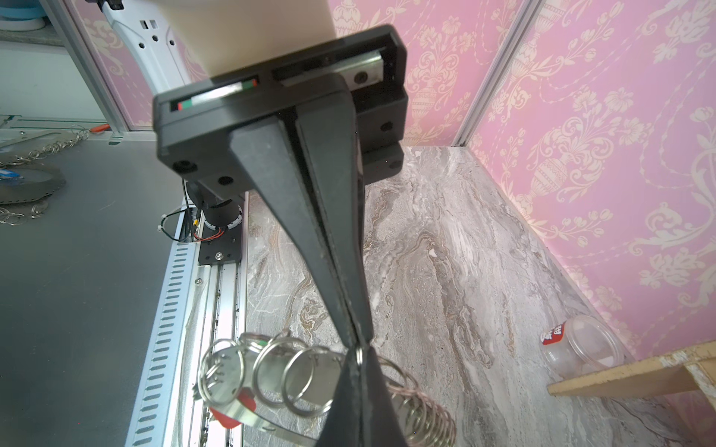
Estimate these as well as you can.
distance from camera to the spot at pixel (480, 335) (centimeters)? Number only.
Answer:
47.1
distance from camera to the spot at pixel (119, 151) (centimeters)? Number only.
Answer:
58.0
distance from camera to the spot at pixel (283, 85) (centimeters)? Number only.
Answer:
9.1
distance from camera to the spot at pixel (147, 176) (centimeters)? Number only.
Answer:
55.2
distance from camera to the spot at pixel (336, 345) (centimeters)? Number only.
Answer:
41.4
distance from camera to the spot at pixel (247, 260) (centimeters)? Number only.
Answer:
47.6
